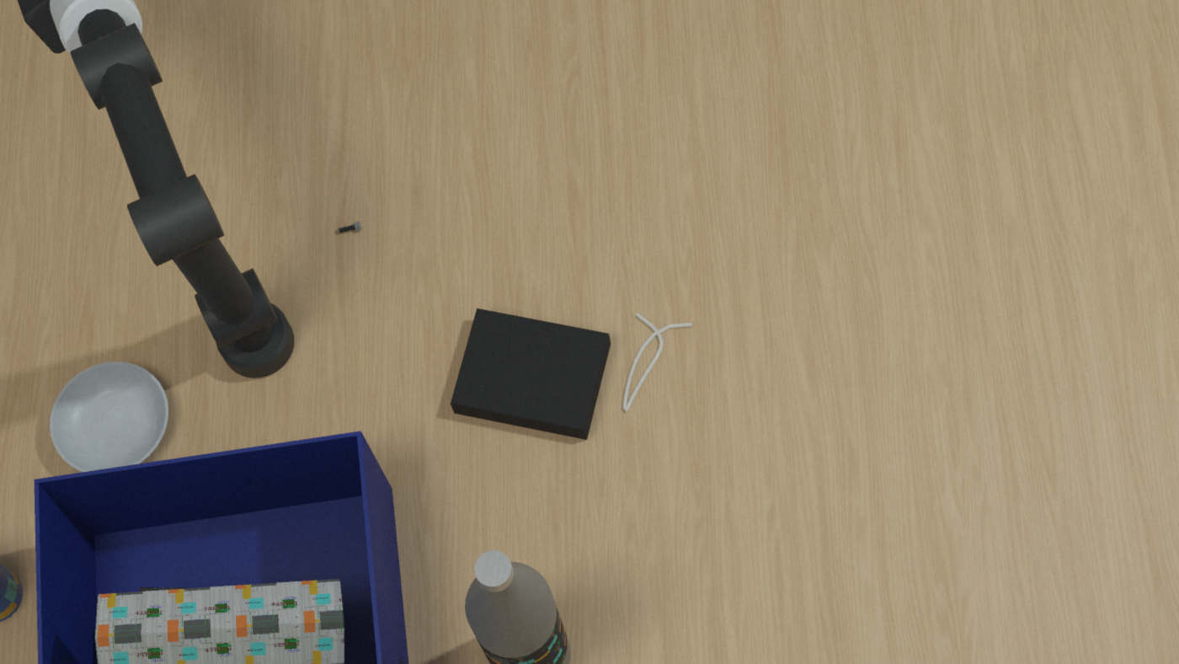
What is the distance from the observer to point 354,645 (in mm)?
1884

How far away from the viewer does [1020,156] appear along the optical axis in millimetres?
2030

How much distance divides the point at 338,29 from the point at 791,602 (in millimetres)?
793

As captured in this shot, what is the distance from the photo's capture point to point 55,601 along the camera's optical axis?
1789mm

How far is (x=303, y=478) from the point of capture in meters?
1.871

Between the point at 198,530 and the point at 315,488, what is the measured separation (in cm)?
13.3

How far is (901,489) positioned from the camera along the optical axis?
190.5 centimetres

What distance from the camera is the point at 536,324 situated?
1967 millimetres

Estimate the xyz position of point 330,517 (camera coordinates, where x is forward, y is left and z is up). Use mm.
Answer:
(1934, 253, -181)

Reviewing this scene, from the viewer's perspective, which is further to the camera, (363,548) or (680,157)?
(680,157)

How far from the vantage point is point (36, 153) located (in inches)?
83.35

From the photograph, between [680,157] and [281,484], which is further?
[680,157]

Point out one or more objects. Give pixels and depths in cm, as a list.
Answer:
- bottle [514,613]: 165.5 cm
- bowl [109,416]: 199.1 cm

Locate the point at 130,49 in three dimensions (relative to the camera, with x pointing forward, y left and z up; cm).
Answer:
(172.8, 40.0, 24.7)

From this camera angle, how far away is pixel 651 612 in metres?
1.878

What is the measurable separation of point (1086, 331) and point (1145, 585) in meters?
0.259

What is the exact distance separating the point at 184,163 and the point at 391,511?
0.465 meters

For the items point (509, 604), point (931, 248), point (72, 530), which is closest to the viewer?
point (509, 604)
